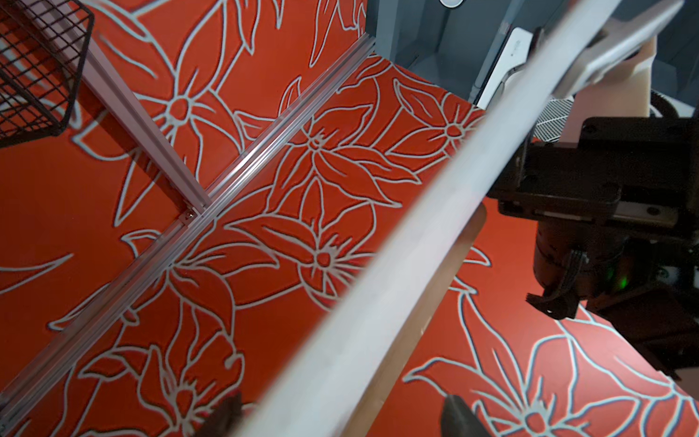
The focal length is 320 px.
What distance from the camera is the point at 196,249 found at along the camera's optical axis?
1.891 ft

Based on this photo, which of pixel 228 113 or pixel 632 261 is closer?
pixel 632 261

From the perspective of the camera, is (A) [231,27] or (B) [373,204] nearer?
(A) [231,27]

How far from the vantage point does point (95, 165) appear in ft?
1.310

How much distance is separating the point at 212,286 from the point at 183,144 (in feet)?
0.752

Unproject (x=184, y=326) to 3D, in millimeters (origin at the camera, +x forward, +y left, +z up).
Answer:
(519, 278, -170)

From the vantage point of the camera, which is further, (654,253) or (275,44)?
(275,44)

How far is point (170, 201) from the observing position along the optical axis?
0.536m

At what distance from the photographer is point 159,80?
1.355 feet

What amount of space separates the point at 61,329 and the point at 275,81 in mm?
526

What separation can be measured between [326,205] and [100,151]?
0.358 meters

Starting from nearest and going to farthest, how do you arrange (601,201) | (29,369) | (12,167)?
(601,201), (12,167), (29,369)

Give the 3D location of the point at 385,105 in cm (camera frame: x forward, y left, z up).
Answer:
(73.5, -8.2, 24.0)

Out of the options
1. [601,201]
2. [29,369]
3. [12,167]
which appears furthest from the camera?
[29,369]

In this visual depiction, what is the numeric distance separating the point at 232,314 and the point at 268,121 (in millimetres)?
361

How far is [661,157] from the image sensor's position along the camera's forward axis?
189 millimetres

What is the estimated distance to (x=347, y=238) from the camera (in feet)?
1.953

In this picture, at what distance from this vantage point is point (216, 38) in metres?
0.454

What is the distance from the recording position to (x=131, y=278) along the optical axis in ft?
1.721

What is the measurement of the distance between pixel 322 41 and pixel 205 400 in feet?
2.161

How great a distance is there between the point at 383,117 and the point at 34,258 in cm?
63.5

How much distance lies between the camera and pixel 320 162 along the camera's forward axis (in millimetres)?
665

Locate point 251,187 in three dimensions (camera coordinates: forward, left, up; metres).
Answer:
(0.635, 0.198, 0.058)
